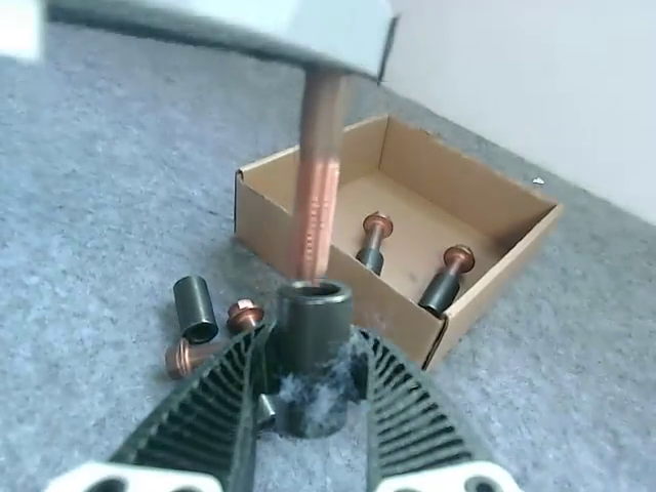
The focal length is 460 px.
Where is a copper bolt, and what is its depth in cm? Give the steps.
Position in the image: (244, 313)
Opposite edges: (229, 316), (262, 316)
Size in the image = 262 - 229 = 33 px
True size ≈ 1.8 cm
Depth = focal length * true size / size in the image = 460 * 1.8 / 33 = 25.1 cm
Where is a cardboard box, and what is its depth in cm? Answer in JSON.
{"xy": [445, 200], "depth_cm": 35.5}
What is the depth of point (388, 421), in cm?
8.9
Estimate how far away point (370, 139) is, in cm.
35.6
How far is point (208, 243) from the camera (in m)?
0.292
